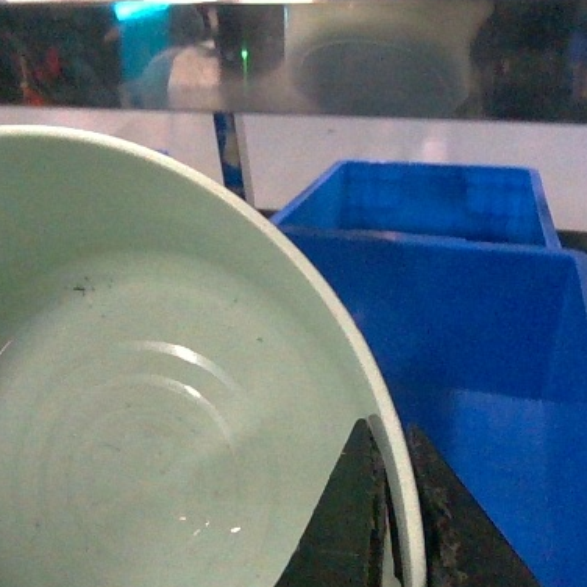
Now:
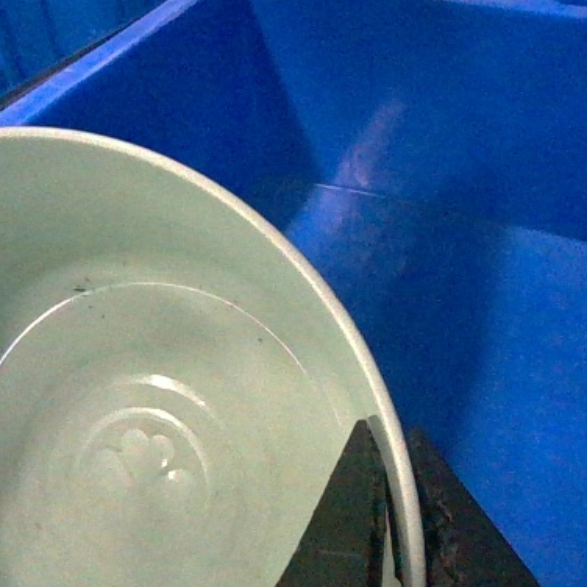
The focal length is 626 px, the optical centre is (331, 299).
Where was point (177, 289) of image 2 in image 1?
moved
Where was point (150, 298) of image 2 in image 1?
moved
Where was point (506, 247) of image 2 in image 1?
[453, 404]
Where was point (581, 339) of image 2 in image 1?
[514, 463]
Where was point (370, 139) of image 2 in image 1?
hidden
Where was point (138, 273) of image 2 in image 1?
moved
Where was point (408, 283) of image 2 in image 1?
hidden
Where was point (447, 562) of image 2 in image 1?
on the gripper
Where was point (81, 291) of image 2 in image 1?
moved
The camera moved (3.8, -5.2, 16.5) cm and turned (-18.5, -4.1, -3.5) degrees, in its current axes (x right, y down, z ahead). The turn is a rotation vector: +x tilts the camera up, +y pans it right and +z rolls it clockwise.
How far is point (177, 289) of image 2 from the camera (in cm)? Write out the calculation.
Same point in image 1: it moved, so can't triangulate
Depth ≈ 11.9 cm
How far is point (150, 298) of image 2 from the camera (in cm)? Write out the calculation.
Same point in image 1: it moved, so can't triangulate
Depth ≈ 12.1 cm
